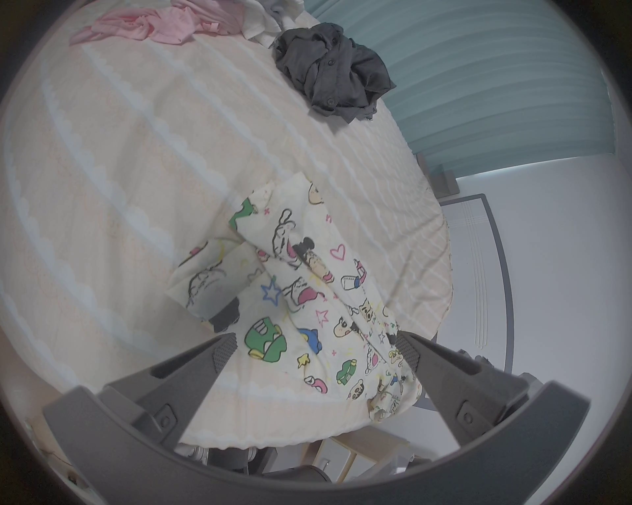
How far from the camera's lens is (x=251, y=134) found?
0.18 m

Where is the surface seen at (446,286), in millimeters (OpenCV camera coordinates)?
(553, 145, 608)

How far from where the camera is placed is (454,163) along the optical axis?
1.19 metres

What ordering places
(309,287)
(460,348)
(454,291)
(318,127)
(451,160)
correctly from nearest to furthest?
(309,287), (318,127), (460,348), (454,291), (451,160)

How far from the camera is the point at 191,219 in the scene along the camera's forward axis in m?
0.13

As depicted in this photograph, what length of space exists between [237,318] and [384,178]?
50.8 cm

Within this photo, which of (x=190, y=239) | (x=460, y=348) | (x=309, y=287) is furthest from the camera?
(x=460, y=348)

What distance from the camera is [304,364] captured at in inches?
6.99

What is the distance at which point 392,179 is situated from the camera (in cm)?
52.3

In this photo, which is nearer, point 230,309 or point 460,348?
point 230,309

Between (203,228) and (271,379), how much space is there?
0.17 m

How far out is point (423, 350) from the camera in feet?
0.21

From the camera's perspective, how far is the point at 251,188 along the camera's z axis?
6.90 inches

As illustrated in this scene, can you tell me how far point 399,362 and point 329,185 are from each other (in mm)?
406

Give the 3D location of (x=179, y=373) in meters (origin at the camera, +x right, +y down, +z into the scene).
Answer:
(-0.049, 0.044, 0.043)

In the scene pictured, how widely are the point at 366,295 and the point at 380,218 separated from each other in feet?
0.66

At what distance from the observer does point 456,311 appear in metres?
0.76

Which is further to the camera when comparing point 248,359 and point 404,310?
point 404,310

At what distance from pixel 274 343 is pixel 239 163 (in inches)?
7.76

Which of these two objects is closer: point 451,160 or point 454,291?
point 454,291

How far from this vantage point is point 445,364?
49 mm

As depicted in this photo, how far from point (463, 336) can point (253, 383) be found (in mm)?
1034

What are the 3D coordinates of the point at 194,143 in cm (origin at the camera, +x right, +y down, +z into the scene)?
(-12.3, -11.2, 13.2)
